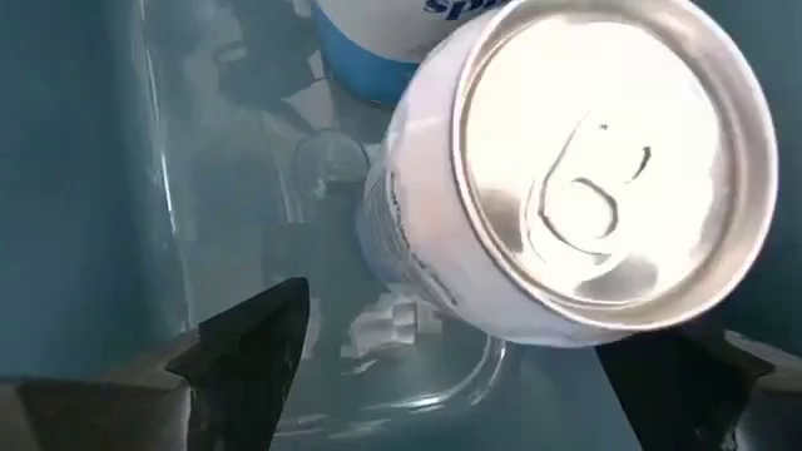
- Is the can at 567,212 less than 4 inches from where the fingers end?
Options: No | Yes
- Yes
